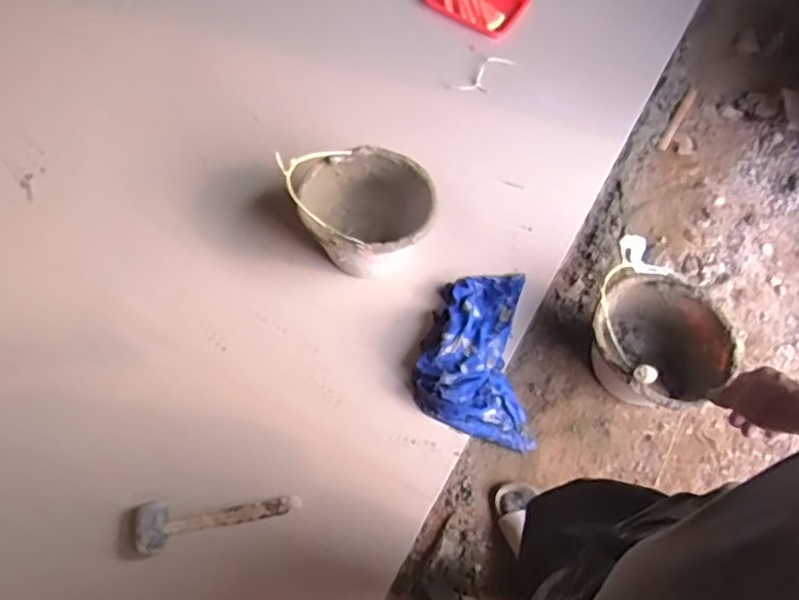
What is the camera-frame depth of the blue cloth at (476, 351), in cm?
136.9
